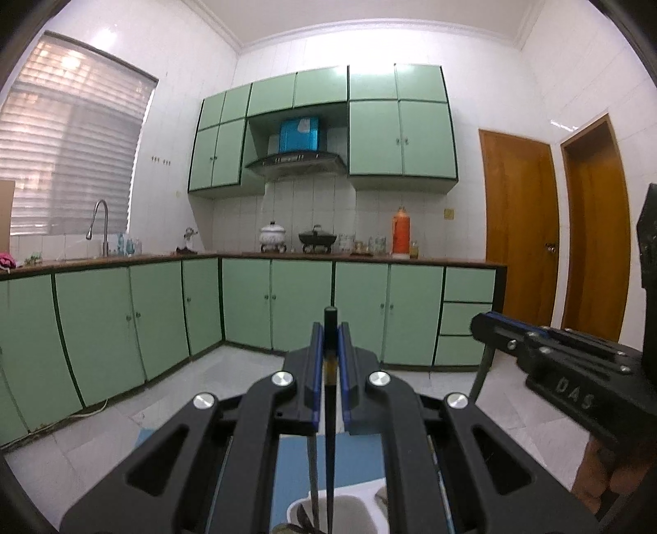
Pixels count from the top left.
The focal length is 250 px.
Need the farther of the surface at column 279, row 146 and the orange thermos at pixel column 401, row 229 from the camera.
the surface at column 279, row 146
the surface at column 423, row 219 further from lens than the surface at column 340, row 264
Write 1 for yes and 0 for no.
1
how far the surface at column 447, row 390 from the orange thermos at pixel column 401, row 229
About 3.6 ft, straight-line.
